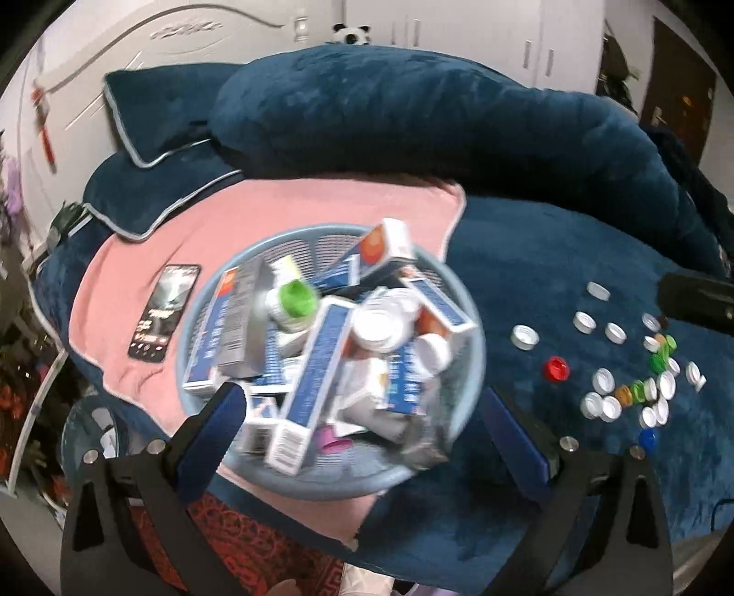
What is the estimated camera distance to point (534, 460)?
0.201 feet

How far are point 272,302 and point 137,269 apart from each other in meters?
0.33

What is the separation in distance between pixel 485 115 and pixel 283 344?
0.50m

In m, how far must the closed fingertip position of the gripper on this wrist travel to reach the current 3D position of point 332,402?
0.07

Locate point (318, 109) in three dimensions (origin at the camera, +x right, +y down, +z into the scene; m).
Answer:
(-0.094, -0.383, 0.449)

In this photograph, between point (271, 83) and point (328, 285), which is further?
point (271, 83)

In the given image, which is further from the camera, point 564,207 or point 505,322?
point 564,207

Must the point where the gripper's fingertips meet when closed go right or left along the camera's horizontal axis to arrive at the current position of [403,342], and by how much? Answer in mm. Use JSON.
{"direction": "right", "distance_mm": 25}

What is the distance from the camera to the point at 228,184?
0.52 metres

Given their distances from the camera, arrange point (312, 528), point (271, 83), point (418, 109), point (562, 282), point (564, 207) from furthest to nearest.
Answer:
point (564, 207) → point (271, 83) → point (418, 109) → point (562, 282) → point (312, 528)

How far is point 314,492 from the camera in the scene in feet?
0.47

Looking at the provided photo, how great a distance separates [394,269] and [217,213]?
0.39 metres

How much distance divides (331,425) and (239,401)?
0.391ft

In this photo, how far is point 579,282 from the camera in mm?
359

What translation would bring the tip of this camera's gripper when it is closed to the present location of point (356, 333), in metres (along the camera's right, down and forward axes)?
(-0.006, -0.016, 0.057)

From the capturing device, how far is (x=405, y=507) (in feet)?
0.63

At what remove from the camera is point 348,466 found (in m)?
0.19

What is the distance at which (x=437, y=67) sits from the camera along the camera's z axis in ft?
1.30

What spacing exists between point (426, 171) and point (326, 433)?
0.52m

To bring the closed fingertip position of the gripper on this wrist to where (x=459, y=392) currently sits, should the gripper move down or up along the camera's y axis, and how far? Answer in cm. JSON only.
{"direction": "down", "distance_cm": 2.6}

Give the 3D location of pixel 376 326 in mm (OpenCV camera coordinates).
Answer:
(7, 14, 188)

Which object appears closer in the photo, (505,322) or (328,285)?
(328,285)

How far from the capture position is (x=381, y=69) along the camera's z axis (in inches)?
16.83

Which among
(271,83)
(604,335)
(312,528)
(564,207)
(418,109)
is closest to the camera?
(312,528)

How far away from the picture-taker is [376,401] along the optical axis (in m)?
0.17

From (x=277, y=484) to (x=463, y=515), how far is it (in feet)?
0.52

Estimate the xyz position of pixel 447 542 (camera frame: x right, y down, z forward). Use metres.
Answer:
(0.069, 0.201, 0.170)
